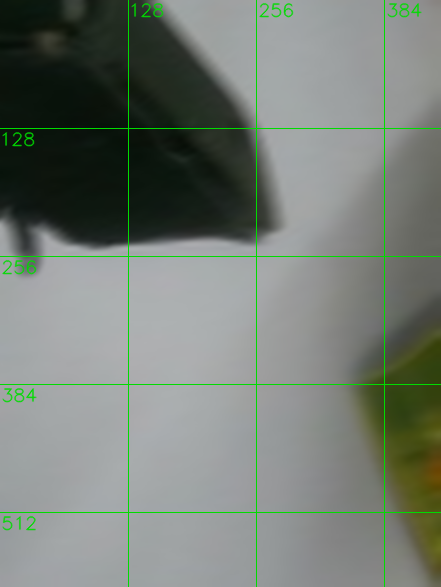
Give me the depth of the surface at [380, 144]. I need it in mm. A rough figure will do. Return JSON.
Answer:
{"estimate_mm": 346}
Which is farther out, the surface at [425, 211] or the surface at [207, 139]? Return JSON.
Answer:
{"estimate": "surface at [425, 211]"}
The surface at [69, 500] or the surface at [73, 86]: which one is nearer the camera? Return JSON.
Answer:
{"estimate": "surface at [73, 86]"}
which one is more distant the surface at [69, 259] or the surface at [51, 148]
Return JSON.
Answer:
{"estimate": "surface at [69, 259]"}
